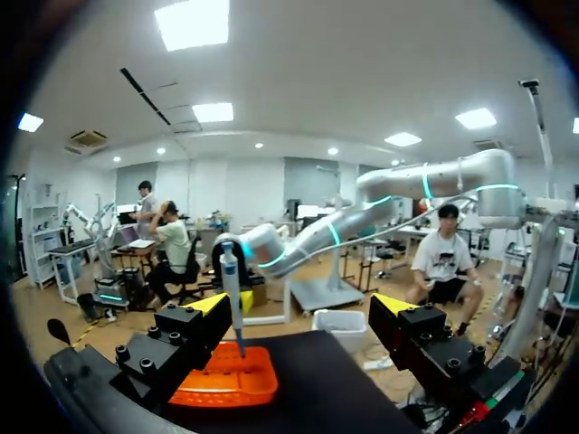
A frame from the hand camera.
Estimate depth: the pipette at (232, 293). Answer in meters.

0.27 m

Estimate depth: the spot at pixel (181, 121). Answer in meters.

2.45 m

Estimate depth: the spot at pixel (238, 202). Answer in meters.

4.87 m

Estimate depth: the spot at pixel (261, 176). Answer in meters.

5.02 m

